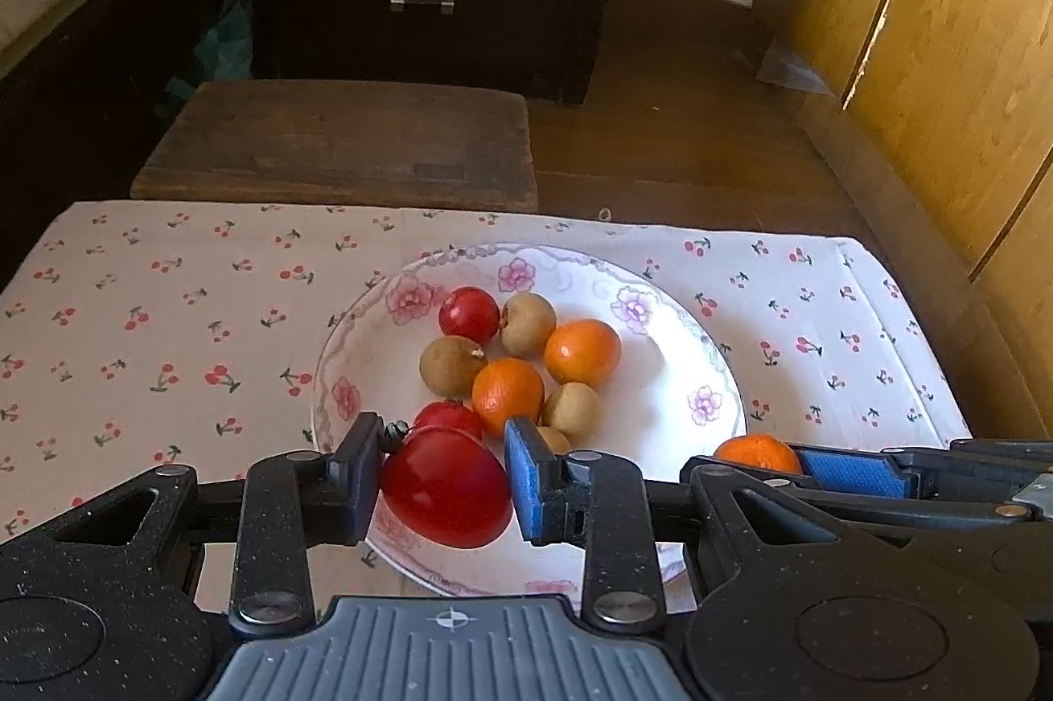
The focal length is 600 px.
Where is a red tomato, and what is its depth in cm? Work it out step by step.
Pixel: (446, 485)
Edge pixels: (413, 530), (486, 448)
Apparent size = √((486 - 413)² + (530 - 448)²) = 110 px
True size ≈ 2.6 cm
Distance from the camera = focal length × true size / apparent size = 600 × 2.6 / 110 = 14.2 cm
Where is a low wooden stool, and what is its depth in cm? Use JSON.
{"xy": [392, 145], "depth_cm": 41.8}
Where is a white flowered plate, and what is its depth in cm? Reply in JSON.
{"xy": [674, 402], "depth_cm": 27.0}
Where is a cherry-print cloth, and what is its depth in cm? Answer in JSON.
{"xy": [151, 333], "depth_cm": 29.3}
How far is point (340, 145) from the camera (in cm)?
41.3
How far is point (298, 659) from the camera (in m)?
0.05
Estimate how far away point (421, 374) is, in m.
0.27
